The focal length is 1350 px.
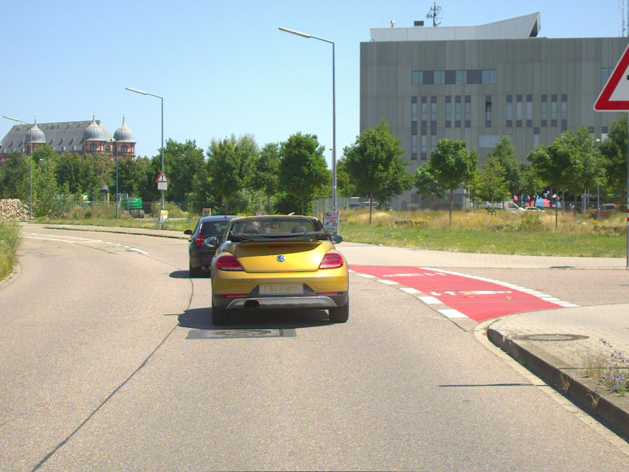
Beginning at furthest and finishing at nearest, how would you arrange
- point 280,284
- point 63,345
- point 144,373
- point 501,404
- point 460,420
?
point 280,284 > point 63,345 > point 144,373 > point 501,404 > point 460,420

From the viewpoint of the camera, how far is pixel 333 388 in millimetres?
11242

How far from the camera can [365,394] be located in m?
10.8

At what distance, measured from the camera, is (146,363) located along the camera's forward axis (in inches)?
510

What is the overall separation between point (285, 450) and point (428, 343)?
6540 millimetres

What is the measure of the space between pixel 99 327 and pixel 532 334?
588cm

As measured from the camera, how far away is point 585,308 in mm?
18662

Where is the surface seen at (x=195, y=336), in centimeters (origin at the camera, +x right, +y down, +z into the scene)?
(-143, 120, 1622)

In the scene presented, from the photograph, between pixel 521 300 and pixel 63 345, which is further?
pixel 521 300

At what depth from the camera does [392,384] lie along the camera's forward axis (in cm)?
1148

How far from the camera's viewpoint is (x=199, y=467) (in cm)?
792

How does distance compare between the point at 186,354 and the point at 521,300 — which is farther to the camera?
the point at 521,300

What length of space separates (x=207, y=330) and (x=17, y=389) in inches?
218

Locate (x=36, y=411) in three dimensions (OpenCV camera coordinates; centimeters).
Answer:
(-206, 129, 997)

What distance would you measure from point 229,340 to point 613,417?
6.49 metres

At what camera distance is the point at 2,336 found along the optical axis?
53.4ft

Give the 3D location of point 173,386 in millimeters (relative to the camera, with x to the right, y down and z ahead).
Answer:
(-1198, 1268, 11418)

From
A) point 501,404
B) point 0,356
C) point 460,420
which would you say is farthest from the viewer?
point 0,356

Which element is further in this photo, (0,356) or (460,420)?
(0,356)

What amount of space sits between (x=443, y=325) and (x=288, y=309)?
193cm

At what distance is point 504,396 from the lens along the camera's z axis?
10.7 m

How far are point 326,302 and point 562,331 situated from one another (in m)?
3.18

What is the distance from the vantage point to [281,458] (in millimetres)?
8009
